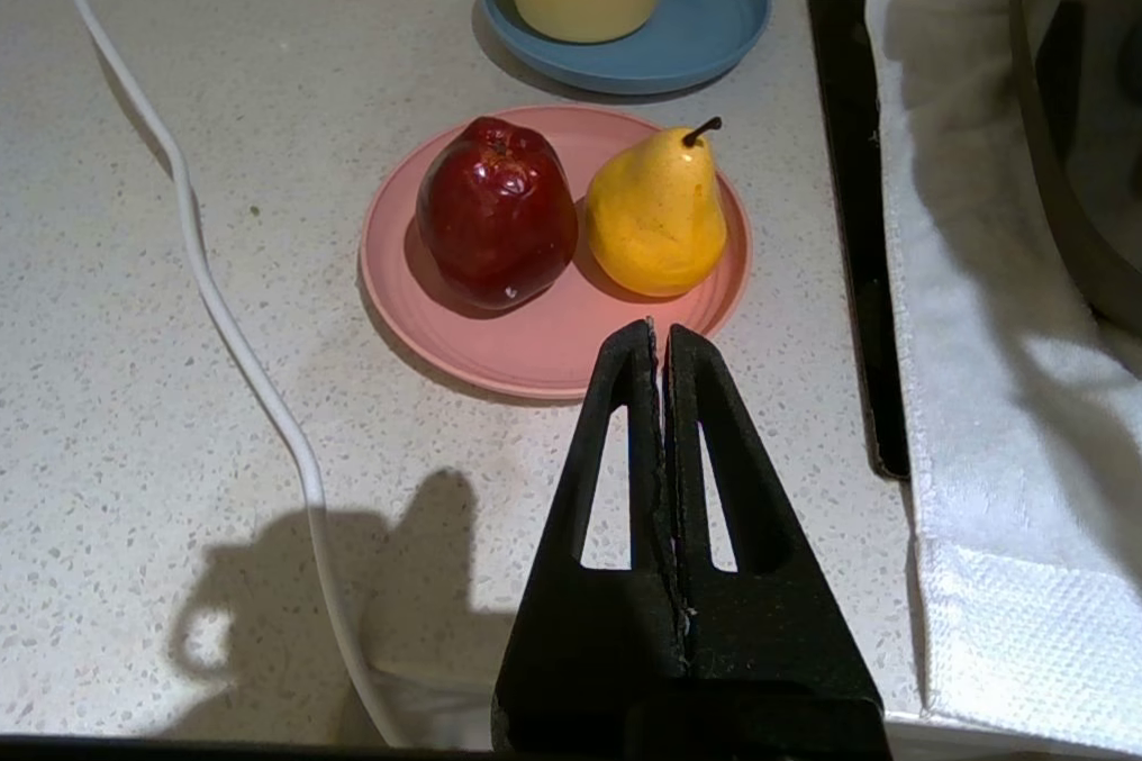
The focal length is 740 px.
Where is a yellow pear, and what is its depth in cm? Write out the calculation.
Position in the image: (654, 211)
Endpoints: (651, 136), (659, 295)
Apparent span = √((659 − 651)² + (295 − 136)²) = 159 px
True span ≈ 7.8 cm
Depth = focal length × true span ÷ apparent span = 740 × 7.8 ÷ 159 = 36.3 cm
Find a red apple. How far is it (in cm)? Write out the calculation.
Position in the image: (495, 200)
Endpoints: (457, 137), (540, 292)
Apparent span = √((540 − 457)² + (292 − 137)²) = 176 px
True span ≈ 7.9 cm
Depth = focal length × true span ÷ apparent span = 740 × 7.9 ÷ 176 = 33.2 cm
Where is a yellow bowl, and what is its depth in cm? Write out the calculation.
Position in the image: (585, 6)
Endpoints: (516, 5), (655, 5)
Apparent span = 655 − 516 = 139 px
True span ≈ 9.3 cm
Depth = focal length × true span ÷ apparent span = 740 × 9.3 ÷ 139 = 49.5 cm
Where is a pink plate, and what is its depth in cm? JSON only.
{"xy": [519, 352], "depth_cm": 36.2}
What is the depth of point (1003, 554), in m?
0.32
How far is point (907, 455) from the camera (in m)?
0.34
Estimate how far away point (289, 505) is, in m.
0.32
